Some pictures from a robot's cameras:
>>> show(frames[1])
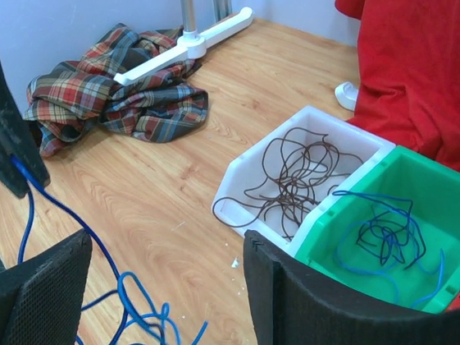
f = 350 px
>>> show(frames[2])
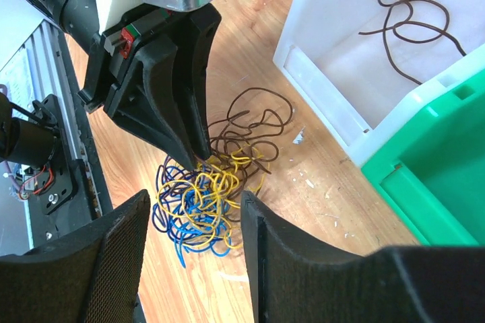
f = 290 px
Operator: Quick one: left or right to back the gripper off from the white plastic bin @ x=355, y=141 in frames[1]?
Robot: left
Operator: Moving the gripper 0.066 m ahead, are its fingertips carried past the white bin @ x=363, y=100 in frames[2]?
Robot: nope
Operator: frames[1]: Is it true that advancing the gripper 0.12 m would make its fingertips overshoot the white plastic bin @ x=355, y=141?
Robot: nope
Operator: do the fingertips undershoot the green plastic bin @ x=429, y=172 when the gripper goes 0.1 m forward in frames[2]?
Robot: nope
